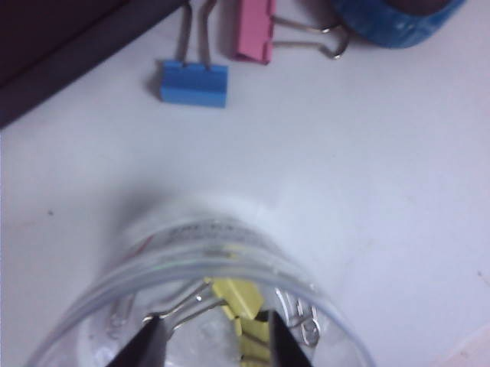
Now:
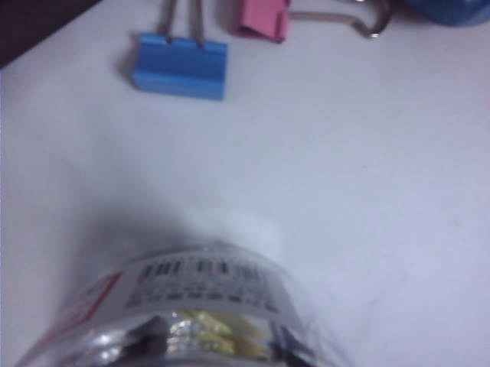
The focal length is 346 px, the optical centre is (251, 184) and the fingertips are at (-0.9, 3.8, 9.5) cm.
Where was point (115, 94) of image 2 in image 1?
[146, 105]
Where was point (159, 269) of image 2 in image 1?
[183, 229]
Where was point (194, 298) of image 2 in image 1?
[211, 238]
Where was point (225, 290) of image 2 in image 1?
[232, 236]
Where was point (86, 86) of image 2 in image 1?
[125, 99]
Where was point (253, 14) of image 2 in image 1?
[246, 44]
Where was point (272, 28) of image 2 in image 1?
[260, 54]
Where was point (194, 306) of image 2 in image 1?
[212, 240]
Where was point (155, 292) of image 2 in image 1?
[184, 237]
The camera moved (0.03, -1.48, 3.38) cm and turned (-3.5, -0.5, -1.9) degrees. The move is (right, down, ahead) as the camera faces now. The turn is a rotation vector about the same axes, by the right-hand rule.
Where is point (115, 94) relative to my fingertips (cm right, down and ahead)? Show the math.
Same point in image 1: (146, 105)
Lens distortion: small
Corrected for the turn = (146, 105) rotated by (3.5, 0.5, 1.9) degrees = (151, 79)
Disparity in x = 151 − 115 = 36 px
Pixels from centre = 151 − 251 = -100 px
Depth = (focal length × move right − pixels from centre × move ahead) / disparity = (346 × 0.03 − (-100) × 3.38) / 36 = (10.38 − (-338)) / 36 = 348.38 / 36 = 9.7 cm
Right of the camera = (x − centre x) × depth / focal length = (115 − 251) × 9.7 / 346 = -3.8 cm
Down from the camera = (y − centre y) × depth / focal length = (94 − 184) × 9.7 / 346 = -2.5 cm
From the fingertips = (right, down, depth) − fingertips = (-3.8, -2.5, 9.7) − (-0.9, 3.8, 9.5) = (-2.9, -6.3, 0.2) cm
Between the fingers? no
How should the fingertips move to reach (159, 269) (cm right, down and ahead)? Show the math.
Same point in image 1: (183, 229)
Lens distortion: small
Corrected for the turn = (183, 229) rotated by (3.5, 0.5, 1.9) degrees = (185, 205)
Disparity in y = 205 − 269 = -64 px
Pixels from centre = 205 − 184 = 21 px
Depth = (focal length × move down − pixels from centre × move ahead) / disparity = (346 × (-1.48) − 21 × 3.38) / (-64) = (-512.08 − 70.98) / (-64) = -583.06 / (-64) = 9.1 cm
Right of the camera = (x − centre x) × depth / focal length = (159 − 251) × 9.1 / 346 = -2.4 cm
Down from the camera = (y − centre y) × depth / focal length = (269 − 184) × 9.1 / 346 = 2.2 cm
From the fingertips = (right, down, depth) − fingertips = (-2.4, 2.2, 9.1) − (-0.9, 3.8, 9.5) = (-1.5, -1.6, -0.4) cm
Between the fingers? maybe
